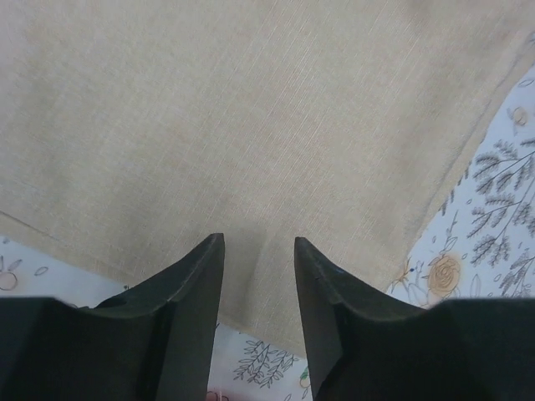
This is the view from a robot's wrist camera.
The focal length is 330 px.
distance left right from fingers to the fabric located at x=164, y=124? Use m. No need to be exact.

Left 0.05 m.

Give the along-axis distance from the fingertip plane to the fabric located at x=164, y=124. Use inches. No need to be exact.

About 2 in.

